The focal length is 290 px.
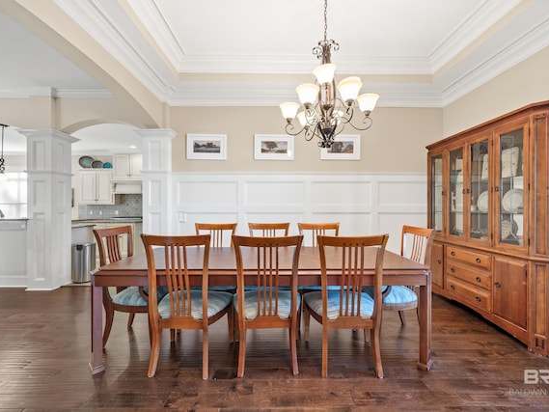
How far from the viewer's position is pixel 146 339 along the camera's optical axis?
2.53m

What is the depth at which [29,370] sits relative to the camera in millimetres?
2090

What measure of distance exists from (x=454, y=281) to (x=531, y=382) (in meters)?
1.32

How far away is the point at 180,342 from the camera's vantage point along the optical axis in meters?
2.46

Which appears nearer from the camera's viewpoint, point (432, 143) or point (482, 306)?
point (482, 306)

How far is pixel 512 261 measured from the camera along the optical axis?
239 centimetres

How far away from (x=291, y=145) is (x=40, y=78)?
10.8ft

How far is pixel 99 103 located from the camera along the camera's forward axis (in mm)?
4066

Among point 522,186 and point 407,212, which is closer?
point 522,186

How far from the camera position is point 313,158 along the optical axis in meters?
4.05

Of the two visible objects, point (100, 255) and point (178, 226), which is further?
point (178, 226)

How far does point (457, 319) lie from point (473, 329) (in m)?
0.23

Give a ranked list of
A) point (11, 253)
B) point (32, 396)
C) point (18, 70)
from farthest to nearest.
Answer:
point (11, 253) > point (18, 70) > point (32, 396)

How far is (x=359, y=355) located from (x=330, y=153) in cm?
259

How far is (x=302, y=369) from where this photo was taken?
2046 millimetres

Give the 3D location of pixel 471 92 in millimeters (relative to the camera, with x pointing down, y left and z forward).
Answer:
(-1382, -2392, 3511)

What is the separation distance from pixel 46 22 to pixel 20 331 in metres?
2.59

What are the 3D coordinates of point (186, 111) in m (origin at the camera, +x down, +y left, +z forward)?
(-1.31, 1.21, 4.09)

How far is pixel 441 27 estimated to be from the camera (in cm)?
294

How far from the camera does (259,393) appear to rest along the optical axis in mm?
1791

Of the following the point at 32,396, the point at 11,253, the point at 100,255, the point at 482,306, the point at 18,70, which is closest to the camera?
the point at 32,396

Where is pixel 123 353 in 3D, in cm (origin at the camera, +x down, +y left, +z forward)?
(114, 116, 229)

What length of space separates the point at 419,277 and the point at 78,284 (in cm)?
450
